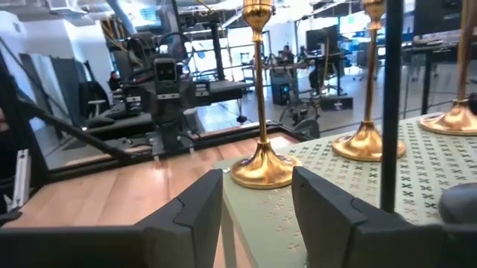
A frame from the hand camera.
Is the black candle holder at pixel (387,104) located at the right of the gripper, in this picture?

Yes

